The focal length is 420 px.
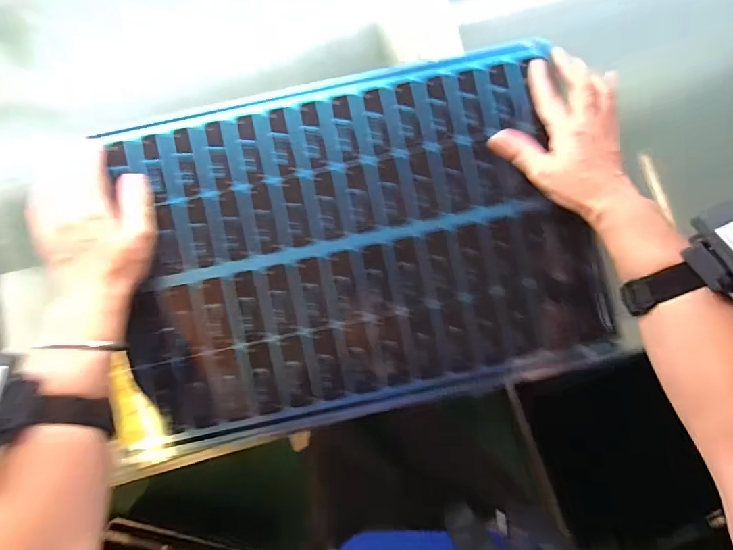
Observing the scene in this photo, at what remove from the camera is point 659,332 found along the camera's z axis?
309 millimetres

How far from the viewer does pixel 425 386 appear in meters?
0.400

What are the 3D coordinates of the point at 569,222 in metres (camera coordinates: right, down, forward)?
(0.190, -0.050, 0.390)

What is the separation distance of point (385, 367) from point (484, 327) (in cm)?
10.0

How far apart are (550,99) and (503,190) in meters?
0.090

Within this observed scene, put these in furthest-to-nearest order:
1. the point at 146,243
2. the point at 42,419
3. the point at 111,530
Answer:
the point at 111,530
the point at 146,243
the point at 42,419

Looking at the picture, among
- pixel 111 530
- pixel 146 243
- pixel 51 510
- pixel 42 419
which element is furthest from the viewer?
pixel 111 530

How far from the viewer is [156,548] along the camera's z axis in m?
0.946

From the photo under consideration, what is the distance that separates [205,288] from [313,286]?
101 mm

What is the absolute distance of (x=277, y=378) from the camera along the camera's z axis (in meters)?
0.401

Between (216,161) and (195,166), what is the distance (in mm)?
21

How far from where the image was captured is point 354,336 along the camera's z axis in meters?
0.401

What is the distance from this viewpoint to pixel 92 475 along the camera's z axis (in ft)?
0.949

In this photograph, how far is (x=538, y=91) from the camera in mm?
380

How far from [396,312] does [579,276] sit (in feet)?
0.577

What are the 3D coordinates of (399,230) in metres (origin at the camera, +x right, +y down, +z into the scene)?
(0.031, -0.043, 0.396)

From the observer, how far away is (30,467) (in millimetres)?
267

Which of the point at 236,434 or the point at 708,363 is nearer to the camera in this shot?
the point at 708,363

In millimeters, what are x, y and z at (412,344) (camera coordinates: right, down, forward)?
(43, 65, 399)

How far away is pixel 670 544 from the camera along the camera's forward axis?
1.442 feet

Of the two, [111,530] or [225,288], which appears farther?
[111,530]

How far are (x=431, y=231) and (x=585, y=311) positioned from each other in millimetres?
164

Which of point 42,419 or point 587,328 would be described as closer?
point 42,419
